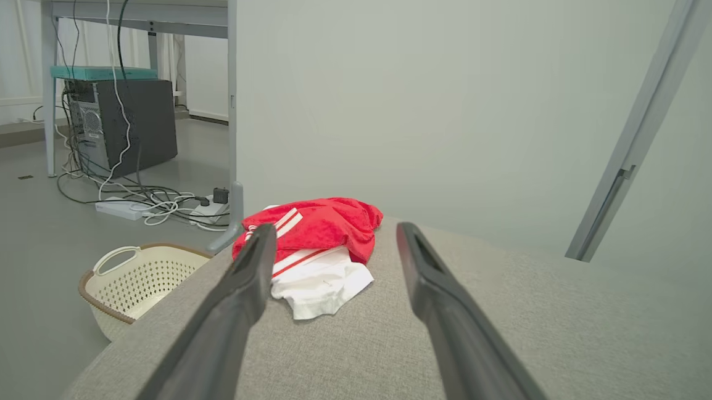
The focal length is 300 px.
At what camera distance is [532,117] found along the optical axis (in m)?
0.70

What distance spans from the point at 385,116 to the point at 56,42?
57.84 inches

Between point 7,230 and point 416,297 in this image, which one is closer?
point 416,297

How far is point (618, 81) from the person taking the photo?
63.9 centimetres

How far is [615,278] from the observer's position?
0.46 m

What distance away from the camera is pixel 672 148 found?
0.66 metres

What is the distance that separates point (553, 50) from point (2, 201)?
194.5 cm

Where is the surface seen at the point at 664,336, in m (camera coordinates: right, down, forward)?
(0.339, 0.151, 0.337)

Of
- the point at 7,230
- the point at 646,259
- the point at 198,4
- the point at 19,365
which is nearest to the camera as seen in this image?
the point at 19,365

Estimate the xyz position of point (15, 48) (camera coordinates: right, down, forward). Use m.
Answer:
(-2.153, -0.960, 1.686)

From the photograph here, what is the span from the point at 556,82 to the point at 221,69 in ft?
9.29

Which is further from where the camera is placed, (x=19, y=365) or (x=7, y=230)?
(x=7, y=230)

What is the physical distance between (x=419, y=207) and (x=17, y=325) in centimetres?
101.4

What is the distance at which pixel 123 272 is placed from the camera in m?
0.70

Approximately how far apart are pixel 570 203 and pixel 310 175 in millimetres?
666

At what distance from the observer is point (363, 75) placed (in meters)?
0.76

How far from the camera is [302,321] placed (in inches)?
11.88

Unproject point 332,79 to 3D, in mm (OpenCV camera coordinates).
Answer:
(-62, -312, 782)

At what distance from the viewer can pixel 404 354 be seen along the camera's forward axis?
278 millimetres

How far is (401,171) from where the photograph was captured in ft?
2.70

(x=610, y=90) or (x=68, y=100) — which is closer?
(x=610, y=90)

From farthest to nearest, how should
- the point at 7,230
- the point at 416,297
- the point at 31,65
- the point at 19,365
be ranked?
the point at 31,65 > the point at 7,230 > the point at 19,365 > the point at 416,297

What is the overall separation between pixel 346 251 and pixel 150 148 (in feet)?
5.76
